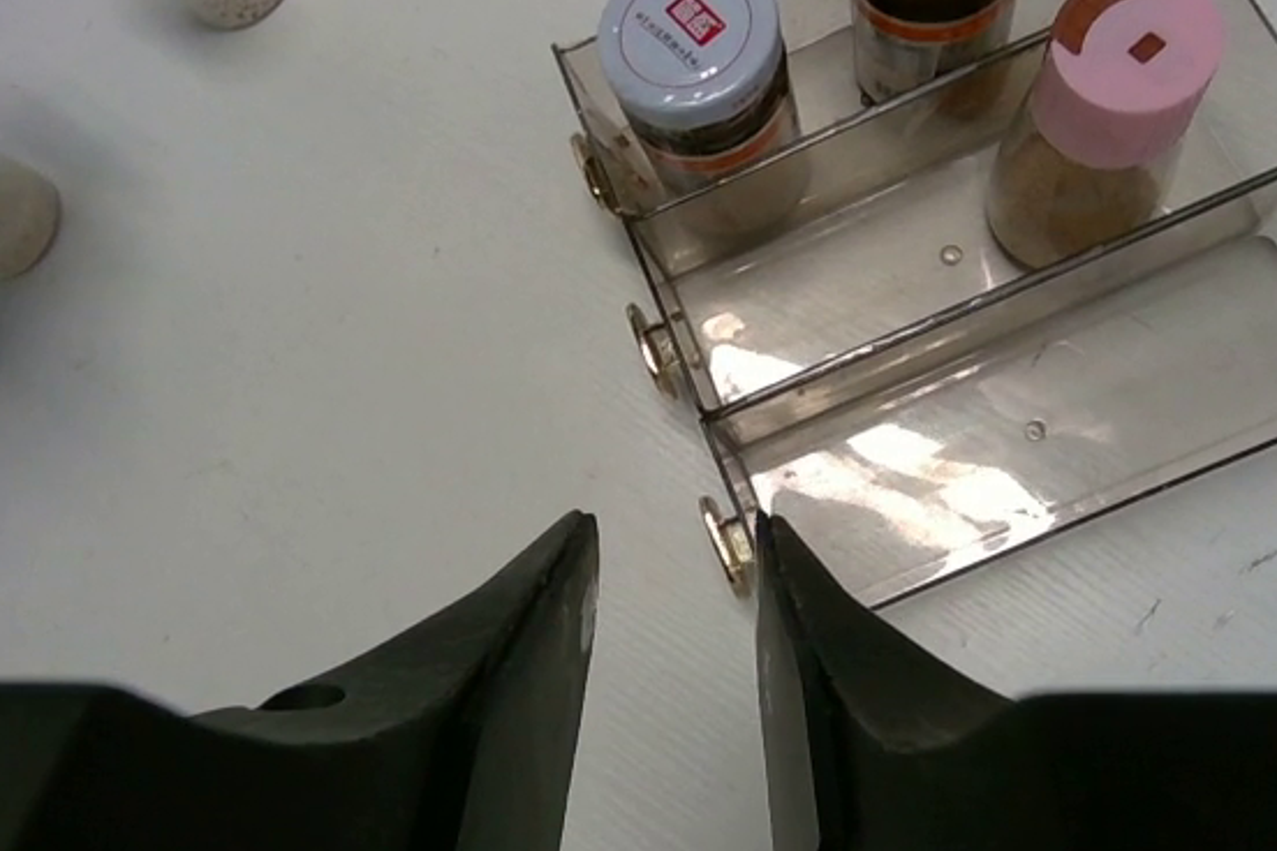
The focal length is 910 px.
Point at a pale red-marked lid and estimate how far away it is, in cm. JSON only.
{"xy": [1137, 49], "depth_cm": 25.4}
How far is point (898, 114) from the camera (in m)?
0.323
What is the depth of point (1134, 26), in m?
0.255
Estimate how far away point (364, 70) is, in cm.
43.9
